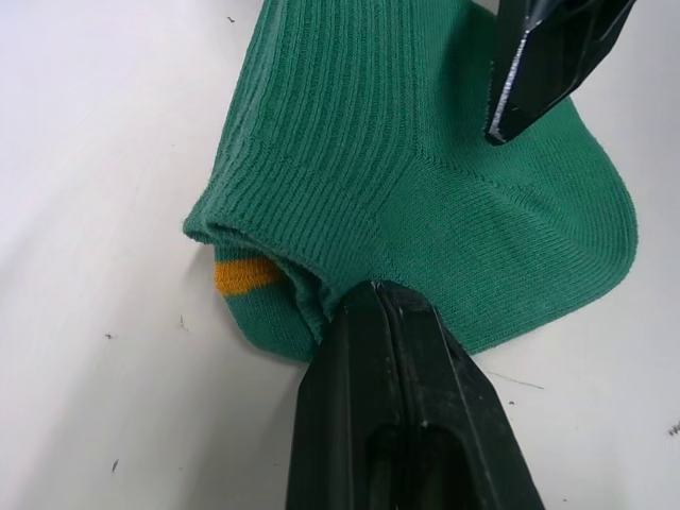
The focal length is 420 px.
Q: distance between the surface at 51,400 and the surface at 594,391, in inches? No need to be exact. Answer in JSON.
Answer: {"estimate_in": 5}
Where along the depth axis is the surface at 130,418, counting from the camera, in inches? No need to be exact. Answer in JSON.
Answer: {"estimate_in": 4}
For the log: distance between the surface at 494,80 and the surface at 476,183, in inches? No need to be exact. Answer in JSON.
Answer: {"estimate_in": 1}
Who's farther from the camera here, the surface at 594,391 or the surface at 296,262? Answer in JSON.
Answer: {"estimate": "surface at 594,391"}
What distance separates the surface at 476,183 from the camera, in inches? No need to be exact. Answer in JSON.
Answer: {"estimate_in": 4}
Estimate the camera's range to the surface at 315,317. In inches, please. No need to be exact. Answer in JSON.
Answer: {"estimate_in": 3}
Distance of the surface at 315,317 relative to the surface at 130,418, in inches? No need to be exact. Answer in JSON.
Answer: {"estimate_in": 2}
